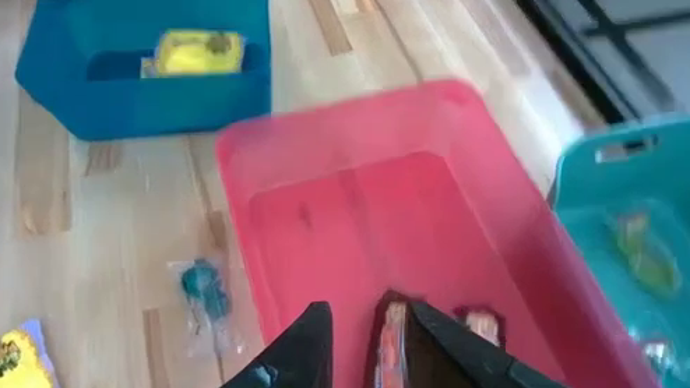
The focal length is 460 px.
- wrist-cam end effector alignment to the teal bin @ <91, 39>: left by 0.23 m / up by 0.09 m
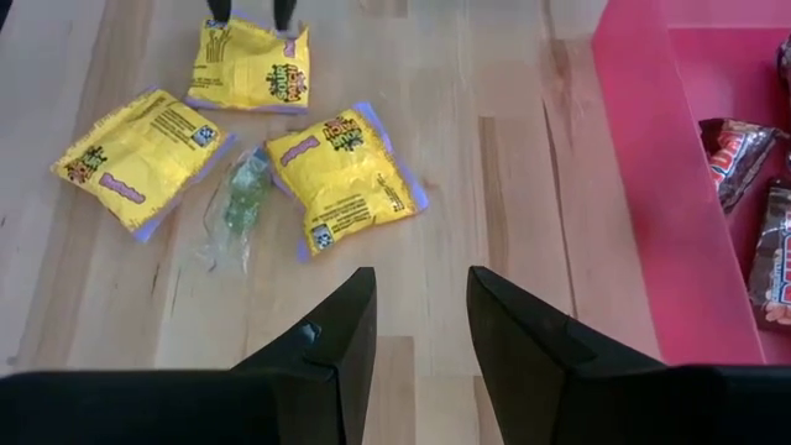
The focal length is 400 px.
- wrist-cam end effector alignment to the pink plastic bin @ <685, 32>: right by 0.20 m / up by 0.08 m
